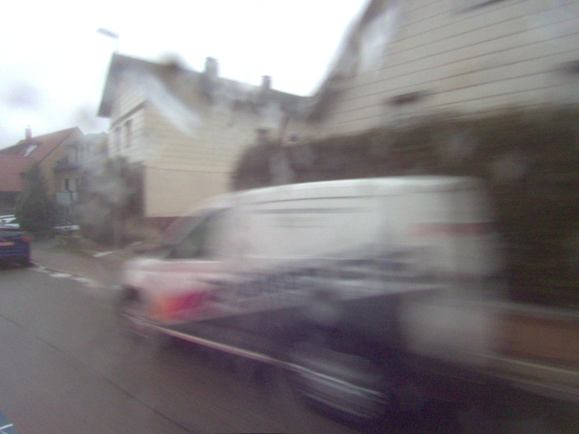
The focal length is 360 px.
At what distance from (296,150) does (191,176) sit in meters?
9.41

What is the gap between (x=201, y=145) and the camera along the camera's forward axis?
1629 cm

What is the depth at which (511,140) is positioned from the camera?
4.90 meters

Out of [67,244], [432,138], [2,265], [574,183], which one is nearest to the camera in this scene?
[574,183]

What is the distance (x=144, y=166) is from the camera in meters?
14.7

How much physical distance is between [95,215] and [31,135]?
130 feet

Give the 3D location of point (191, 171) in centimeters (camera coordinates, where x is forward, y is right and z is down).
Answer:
(1602, -441, -201)

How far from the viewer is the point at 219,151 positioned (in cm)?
1689

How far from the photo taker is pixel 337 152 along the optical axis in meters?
6.83

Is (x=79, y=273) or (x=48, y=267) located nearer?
(x=79, y=273)

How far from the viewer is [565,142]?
4.59 metres

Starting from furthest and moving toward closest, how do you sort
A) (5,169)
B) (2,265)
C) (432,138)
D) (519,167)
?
(5,169) → (2,265) → (432,138) → (519,167)

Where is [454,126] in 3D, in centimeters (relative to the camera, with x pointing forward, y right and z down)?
(543, 238, -128)

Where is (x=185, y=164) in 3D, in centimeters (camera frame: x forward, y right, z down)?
(1586, -465, -227)

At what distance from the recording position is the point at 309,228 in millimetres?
2892

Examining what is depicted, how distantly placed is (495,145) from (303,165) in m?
3.42

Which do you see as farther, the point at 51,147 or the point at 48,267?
the point at 51,147

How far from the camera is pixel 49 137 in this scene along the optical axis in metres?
42.2

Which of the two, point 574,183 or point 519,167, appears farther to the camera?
point 519,167

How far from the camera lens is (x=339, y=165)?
6.82 meters

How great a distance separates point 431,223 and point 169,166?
14.5 meters

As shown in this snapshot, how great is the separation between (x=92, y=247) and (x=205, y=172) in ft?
19.3

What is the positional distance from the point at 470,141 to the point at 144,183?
12.7 meters
